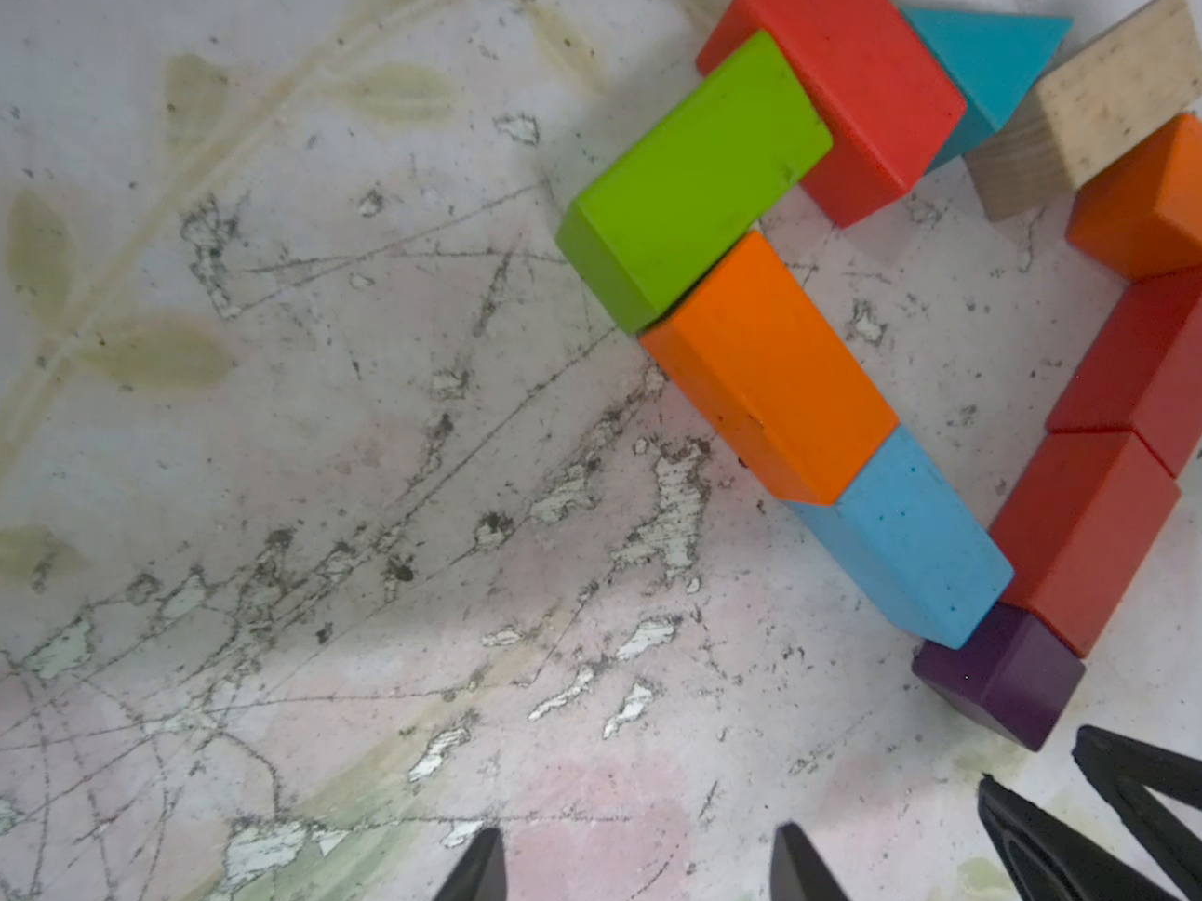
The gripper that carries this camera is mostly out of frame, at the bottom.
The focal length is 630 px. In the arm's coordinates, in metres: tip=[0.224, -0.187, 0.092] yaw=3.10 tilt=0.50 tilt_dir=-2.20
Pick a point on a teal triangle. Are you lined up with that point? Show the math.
Teal triangle: at (996, 49)
Going straight down, the gripper lands at: (555, 691)
Offset right in the image ≈ 0.109 m
Offset up in the image ≈ 0.156 m
Image right, in the arm's axes = (cos(yaw), sin(yaw)) = (cos(3.10), sin(3.10)) = (-0.999, 0.042)
Image up, in the arm's axes = (-sin(yaw), cos(yaw)) = (-0.042, -0.999)
Move = offset right × image right + offset up × image up = 0.109 × (-0.999, 0.042) + 0.156 × (-0.042, -0.999) = (-0.115, -0.151) m
Target = tip + move = (0.224, -0.187) + (-0.115, -0.151) = (0.109, -0.338) m
Distance to move = √((-0.115)² + (-0.151)²) = 0.190 m
Lined up (within 0.02 m)? 0.190 ≥ 0.02, so no
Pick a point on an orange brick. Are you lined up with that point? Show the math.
Orange brick: at (748, 348)
Going straight down, the gripper lands at: (555, 691)
Offset right in the image ≈ 0.042 m
Offset up in the image ≈ 0.083 m
Image right, in the arm's axes = (cos(yaw), sin(yaw)) = (cos(3.10), sin(3.10)) = (-0.999, 0.042)
Image up, in the arm's axes = (-sin(yaw), cos(yaw)) = (-0.042, -0.999)
Move = offset right × image right + offset up × image up = 0.042 × (-0.999, 0.042) + 0.083 × (-0.042, -0.999) = (-0.045, -0.081) m
Target = tip + move = (0.224, -0.187) + (-0.045, -0.081) = (0.179, -0.268) m
Distance to move = √((-0.045)² + (-0.081)²) = 0.093 m
Lined up (within 0.02 m)? 0.093 ≥ 0.02, so no
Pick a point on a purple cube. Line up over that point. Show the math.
Purple cube: at (1008, 677)
Going straight down, the gripper lands at: (555, 691)
Offset right in the image ≈ 0.123 m
Offset up in the image ≈ 0.001 m
Image right, in the arm's axes = (cos(yaw), sin(yaw)) = (cos(3.10), sin(3.10)) = (-0.999, 0.042)
Image up, in the arm's axes = (-sin(yaw), cos(yaw)) = (-0.042, -0.999)
Move = offset right × image right + offset up × image up = 0.123 × (-0.999, 0.042) + 0.001 × (-0.042, -0.999) = (-0.123, 0.004) m
Target = tip + move = (0.224, -0.187) + (-0.123, 0.004) = (0.101, -0.183) m
Distance to move = √((-0.123)² + 0.004²) = 0.123 m
Lined up to begin with (within 0.02 m)? 0.123 ≥ 0.02, so no
